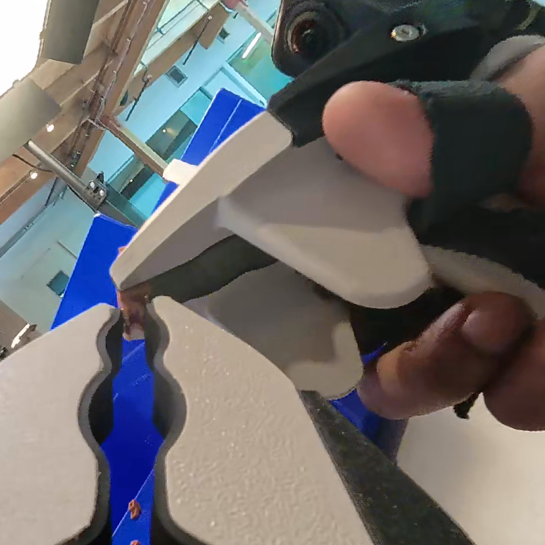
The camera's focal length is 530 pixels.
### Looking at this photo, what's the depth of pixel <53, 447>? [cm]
7.4cm

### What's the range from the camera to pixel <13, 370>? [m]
0.090m

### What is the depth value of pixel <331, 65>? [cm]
14.6cm

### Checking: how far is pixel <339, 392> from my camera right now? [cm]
15.9cm

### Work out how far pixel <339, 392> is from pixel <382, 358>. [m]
0.022m

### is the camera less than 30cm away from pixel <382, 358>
yes

